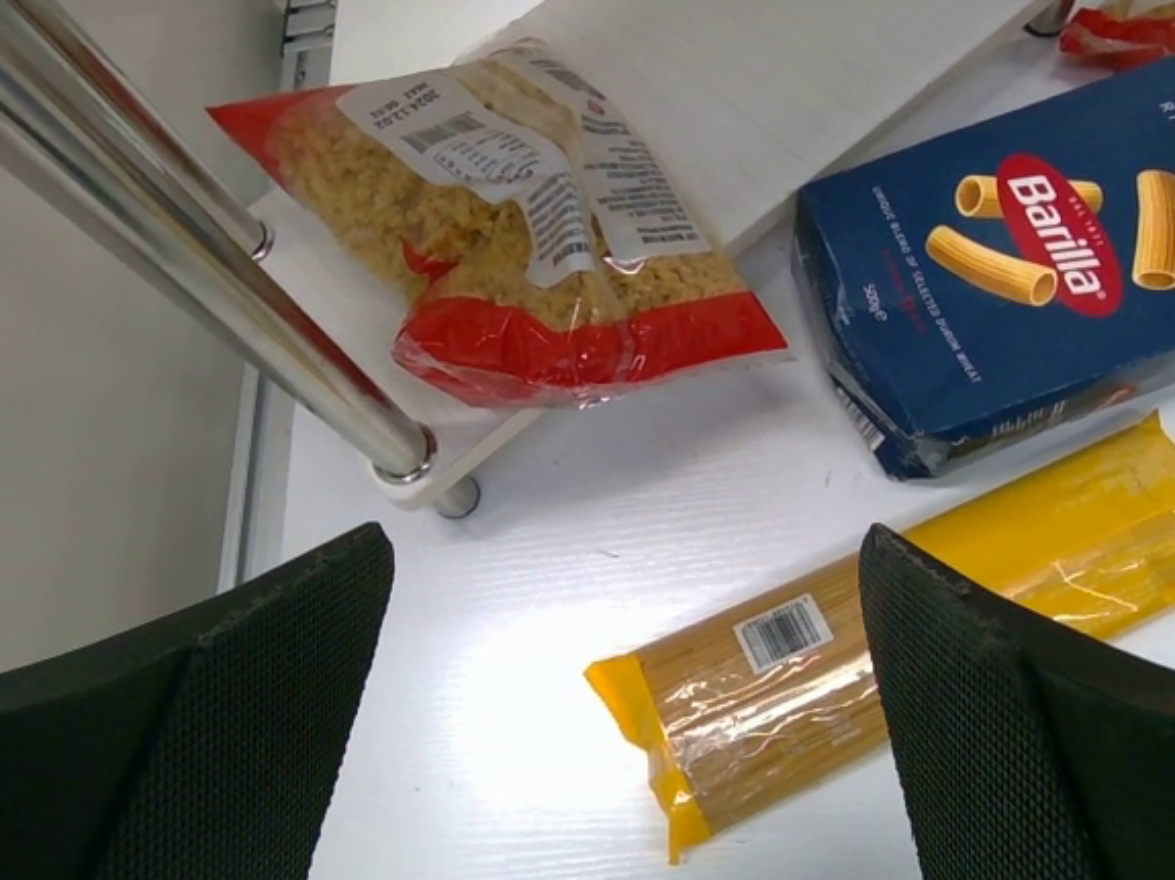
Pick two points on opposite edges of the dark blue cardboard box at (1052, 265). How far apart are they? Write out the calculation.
True size ≈ 14.4 cm
Edge pixels: (995, 118), (1106, 404)
Apparent size = √((1106 - 995)² + (404 - 118)²) = 307 px
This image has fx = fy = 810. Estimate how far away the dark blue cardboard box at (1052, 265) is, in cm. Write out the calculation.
Distance = focal length · true size / apparent size = 810 · 14.4 / 307 = 38.0 cm
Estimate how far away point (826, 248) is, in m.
0.370
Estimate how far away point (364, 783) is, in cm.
37.7
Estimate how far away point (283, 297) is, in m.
0.245
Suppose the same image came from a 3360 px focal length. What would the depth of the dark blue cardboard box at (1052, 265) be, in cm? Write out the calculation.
Distance = focal length · true size / apparent size = 3360 · 14.4 / 307 = 157.6 cm
